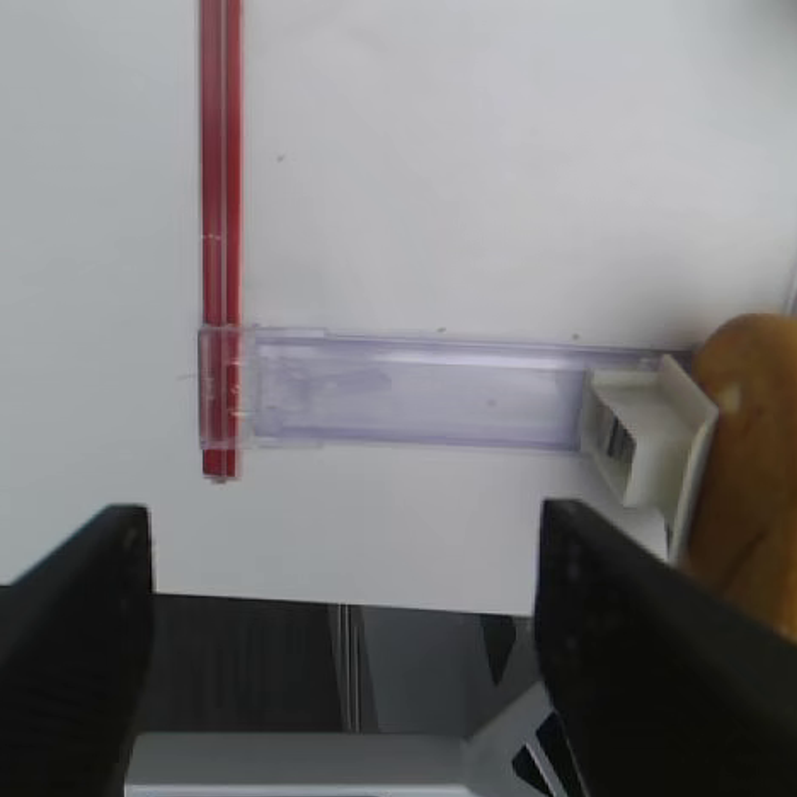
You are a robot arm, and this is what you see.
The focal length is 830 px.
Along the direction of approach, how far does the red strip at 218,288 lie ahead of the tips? roughly 13.0 centimetres
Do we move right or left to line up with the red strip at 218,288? left
